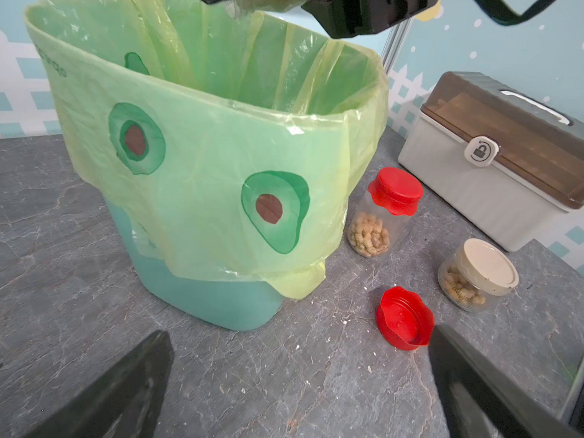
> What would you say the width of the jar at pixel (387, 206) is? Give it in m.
Something like 0.069 m.
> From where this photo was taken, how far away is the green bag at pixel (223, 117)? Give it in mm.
114 mm, roughly.
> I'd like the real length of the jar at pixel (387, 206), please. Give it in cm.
It measures roughly 13.7 cm.
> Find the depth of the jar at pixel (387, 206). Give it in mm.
It's roughly 350 mm from the lens.
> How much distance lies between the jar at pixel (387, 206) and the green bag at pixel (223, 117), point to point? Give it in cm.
Straight line: 28.5 cm.
